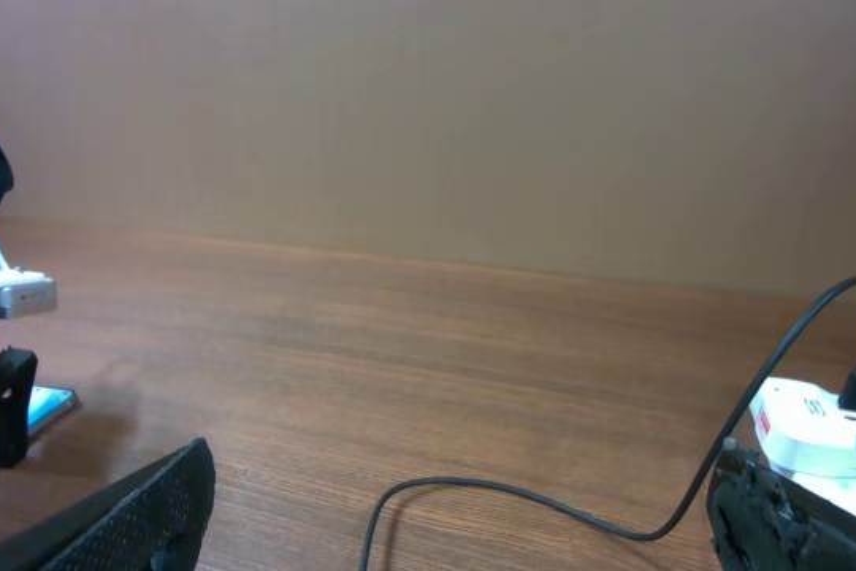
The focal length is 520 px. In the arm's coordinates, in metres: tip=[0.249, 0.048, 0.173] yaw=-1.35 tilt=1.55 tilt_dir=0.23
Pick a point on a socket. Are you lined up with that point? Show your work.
Socket: at (825, 432)
Spot straight below the gripper: below the picture
Offset right in the picture ≈ 0.210 m
Offset up in the picture ≈ 0.162 m
Picture right, in the arm's axes = (cos(yaw), sin(yaw)) = (cos(-1.35), sin(-1.35)) = (0.219, -0.976)
Picture up, in the arm's axes = (-sin(yaw), cos(yaw)) = (0.976, 0.219)
Move = offset right × picture right + offset up × picture up = 0.210 × (0.219, -0.976) + 0.162 × (0.976, 0.219) = (0.204, -0.169) m
Goal = tip + move = (0.249, 0.048) + (0.204, -0.169) = (0.453, -0.121) m
Distance to move = √(0.204² + (-0.169)²) = 0.265 m
Lined up (within 0.02 m)? 0.265 ≥ 0.02, so no
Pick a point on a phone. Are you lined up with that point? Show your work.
Phone: at (48, 403)
Spot straight below the gripper: below the picture
Offset right in the picture ≈ -0.314 m
Offset up in the picture ≈ 0.235 m
Picture right, in the arm's axes = (cos(yaw), sin(yaw)) = (cos(-1.35), sin(-1.35)) = (0.219, -0.976)
Picture up, in the arm's axes = (-sin(yaw), cos(yaw)) = (0.976, 0.219)
Move = offset right × picture right + offset up × picture up = -0.314 × (0.219, -0.976) + 0.235 × (0.976, 0.219) = (0.161, 0.358) m
Goal = tip + move = (0.249, 0.048) + (0.161, 0.358) = (0.410, 0.406) m
Distance to move = √(0.161² + 0.358²) = 0.393 m
Lined up (within 0.02 m)? 0.393 ≥ 0.02, so no
